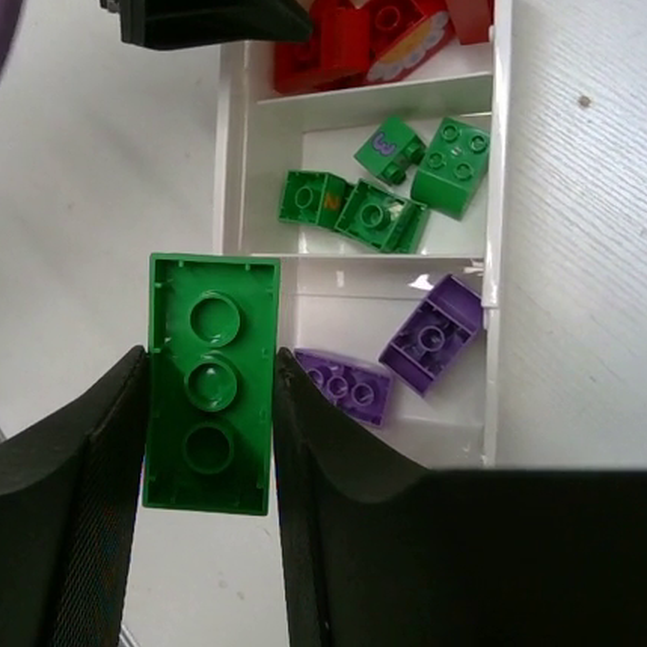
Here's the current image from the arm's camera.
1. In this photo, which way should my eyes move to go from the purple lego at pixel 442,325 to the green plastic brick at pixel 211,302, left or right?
Left.
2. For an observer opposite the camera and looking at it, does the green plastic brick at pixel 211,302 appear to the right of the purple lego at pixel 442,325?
Yes.
